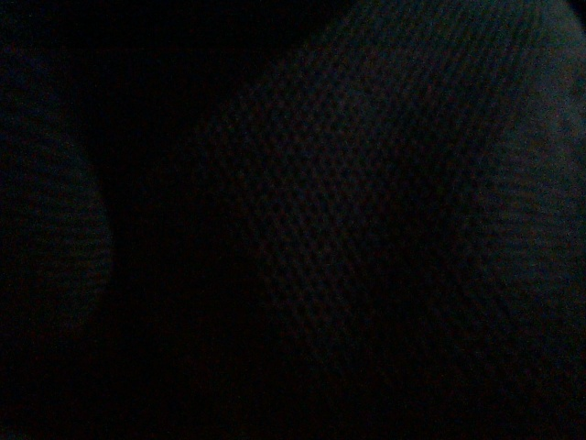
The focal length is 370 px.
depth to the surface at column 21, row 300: 53 millimeters.
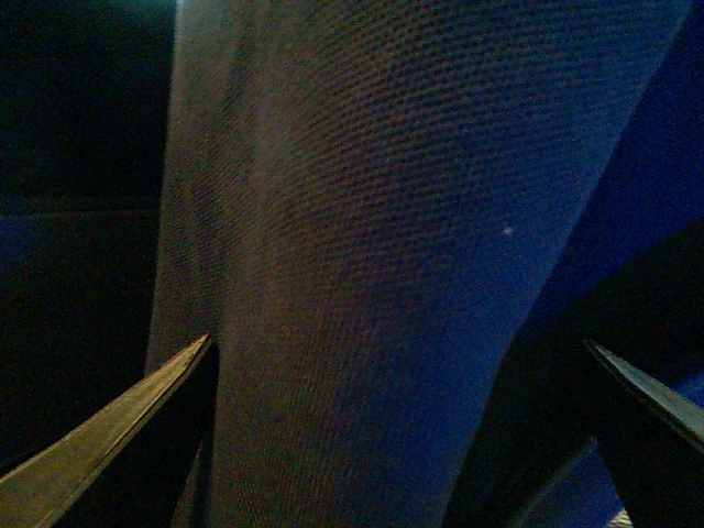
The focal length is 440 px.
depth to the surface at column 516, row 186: 65 millimeters.
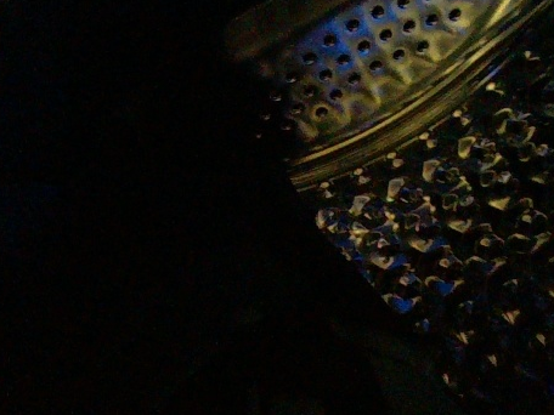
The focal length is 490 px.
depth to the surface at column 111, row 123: 304 millimeters.
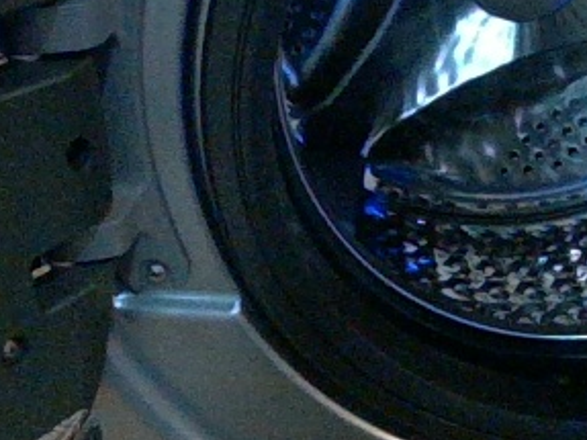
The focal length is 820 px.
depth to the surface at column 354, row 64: 760 millimeters.
